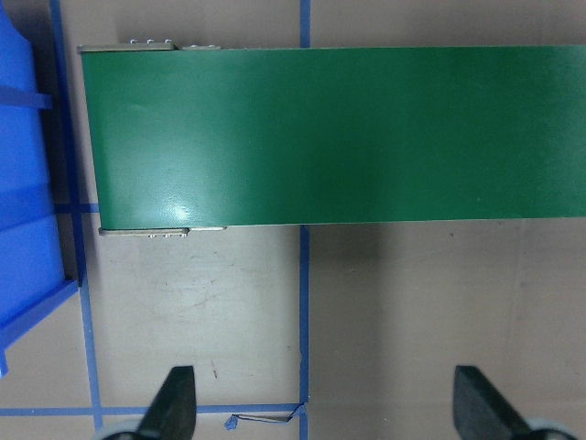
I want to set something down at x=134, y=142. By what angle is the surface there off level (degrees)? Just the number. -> 0
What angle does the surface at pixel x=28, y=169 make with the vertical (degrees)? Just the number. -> 2
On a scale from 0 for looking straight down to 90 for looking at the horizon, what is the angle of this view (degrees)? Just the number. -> 11
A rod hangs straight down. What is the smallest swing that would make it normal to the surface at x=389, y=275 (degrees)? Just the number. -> 0
